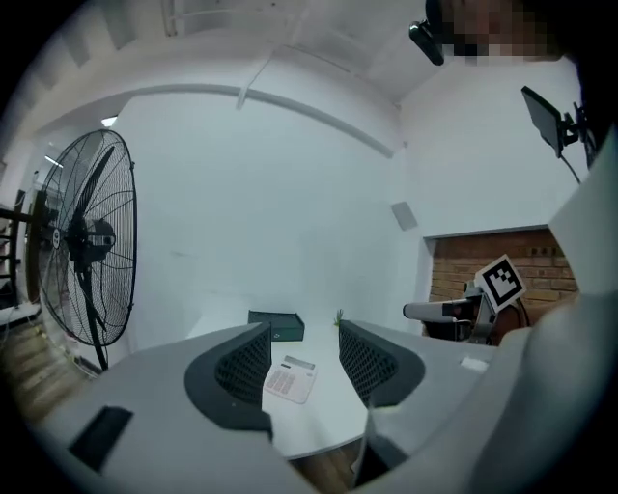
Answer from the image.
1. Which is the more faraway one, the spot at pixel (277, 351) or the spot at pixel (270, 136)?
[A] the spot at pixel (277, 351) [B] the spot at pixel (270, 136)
[B] the spot at pixel (270, 136)
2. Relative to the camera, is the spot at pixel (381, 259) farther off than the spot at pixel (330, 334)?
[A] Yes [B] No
[A] Yes
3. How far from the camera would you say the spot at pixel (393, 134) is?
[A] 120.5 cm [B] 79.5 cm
[A] 120.5 cm
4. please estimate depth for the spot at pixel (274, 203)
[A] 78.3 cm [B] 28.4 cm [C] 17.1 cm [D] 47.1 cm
[A] 78.3 cm
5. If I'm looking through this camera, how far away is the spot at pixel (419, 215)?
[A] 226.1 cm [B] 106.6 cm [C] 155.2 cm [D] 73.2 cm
[B] 106.6 cm
